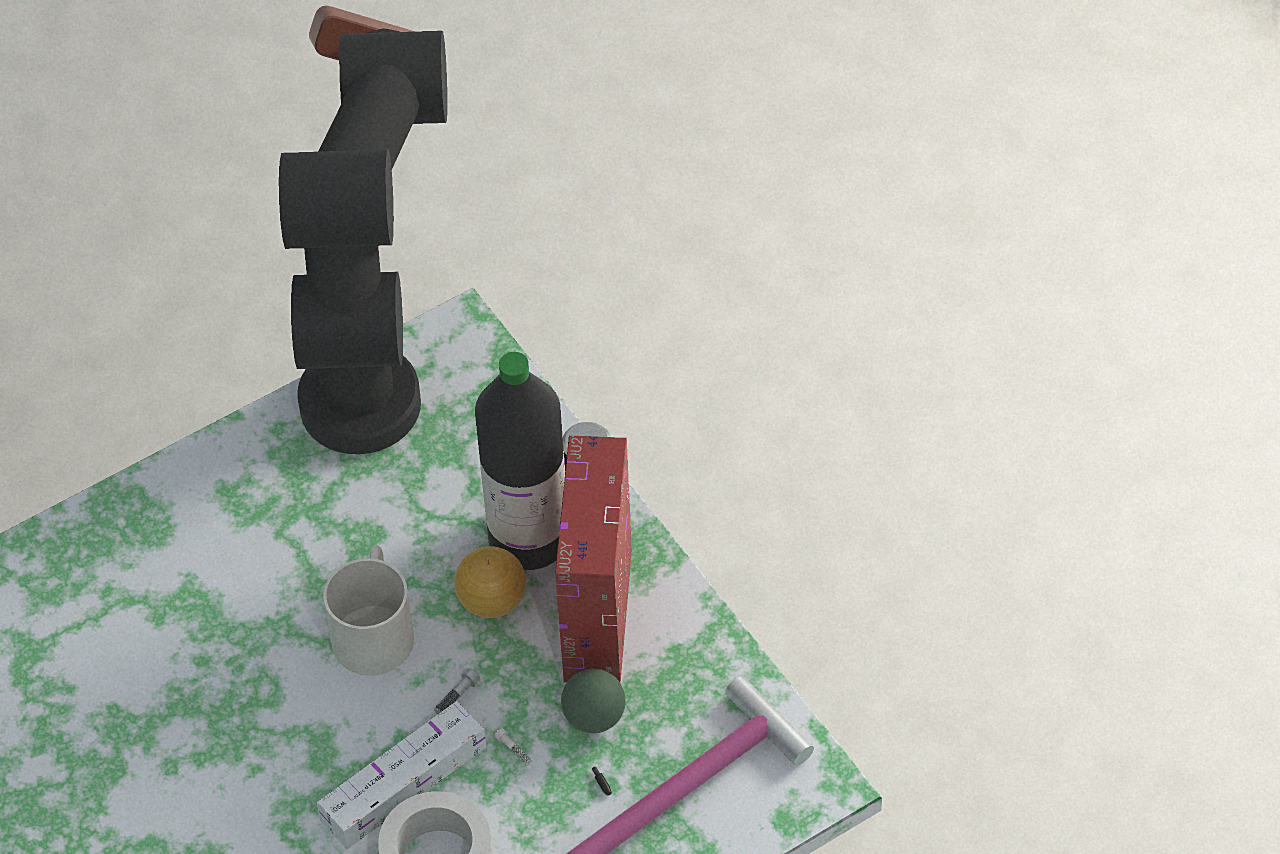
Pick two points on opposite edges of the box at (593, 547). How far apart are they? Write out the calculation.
Physical size ≈ 24.5 cm
Edge pixels: (584, 669), (603, 437)
Apparent size = √((603 − 584)² + (669 − 437)²) = 233 px
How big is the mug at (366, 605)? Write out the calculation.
Physical size ≈ 12.3 cm
Edge pixels: (359, 559), (378, 674)
Apparent size = √((378 − 359)² + (674 − 559)²) = 117 px
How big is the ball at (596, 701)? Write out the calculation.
Physical size ≈ 6.6 cm
Edge pixels: (561, 701), (625, 701)
Apparent size = 625 − 561 = 64 px
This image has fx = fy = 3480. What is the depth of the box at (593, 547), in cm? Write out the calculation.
Distance from the camera = focal length × physical size / apparent size = 3480 × 24.5 / 233 = 365.9 cm
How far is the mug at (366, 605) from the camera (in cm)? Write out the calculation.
Distance from the camera = focal length × physical size / apparent size = 3480 × 12.3 / 117 = 365.8 cm
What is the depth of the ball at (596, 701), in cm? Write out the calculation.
Distance from the camera = focal length × physical size / apparent size = 3480 × 6.6 / 64 = 358.9 cm
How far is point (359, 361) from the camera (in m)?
3.709
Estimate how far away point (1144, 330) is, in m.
4.696
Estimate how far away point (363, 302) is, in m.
3.682
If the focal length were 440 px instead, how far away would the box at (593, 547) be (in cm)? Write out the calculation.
Distance from the camera = focal length × physical size / apparent size = 440 × 24.5 / 233 = 46.3 cm
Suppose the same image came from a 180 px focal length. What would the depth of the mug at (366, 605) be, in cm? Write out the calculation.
Distance from the camera = focal length × physical size / apparent size = 180 × 12.3 / 117 = 18.9 cm
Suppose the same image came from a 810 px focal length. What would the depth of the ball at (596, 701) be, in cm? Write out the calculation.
Distance from the camera = focal length × physical size / apparent size = 810 × 6.6 / 64 = 83.5 cm
